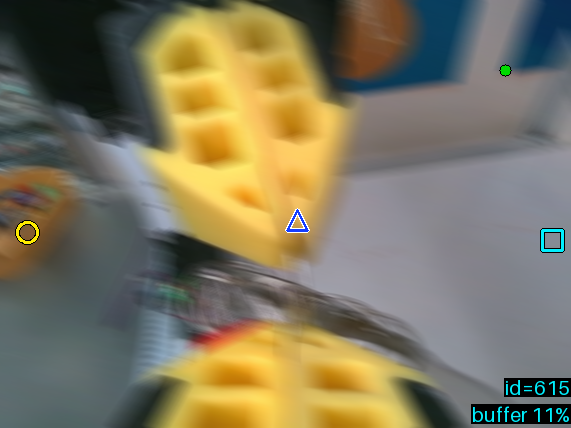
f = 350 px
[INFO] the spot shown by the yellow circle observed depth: 61.3 centimetres
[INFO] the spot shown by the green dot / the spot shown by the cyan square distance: 36.8 centimetres
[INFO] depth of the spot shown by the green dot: 71.8 centimetres
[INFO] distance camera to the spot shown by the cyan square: 58.0 centimetres
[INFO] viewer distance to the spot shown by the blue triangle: 7.4 centimetres
